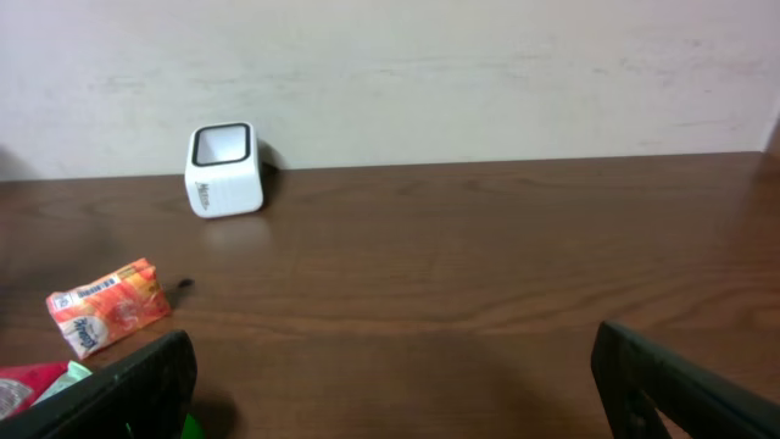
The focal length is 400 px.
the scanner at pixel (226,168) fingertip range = 0.43m.
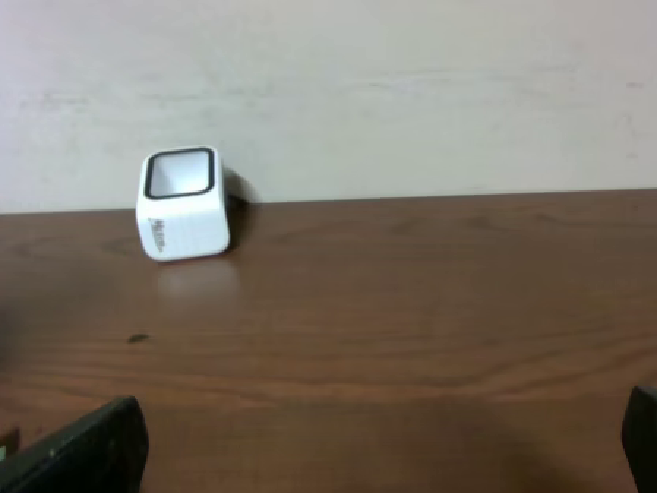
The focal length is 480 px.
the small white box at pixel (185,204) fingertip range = 0.43m.
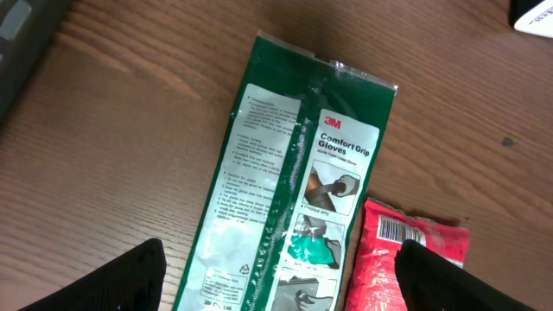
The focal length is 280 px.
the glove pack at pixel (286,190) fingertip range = 0.14m.
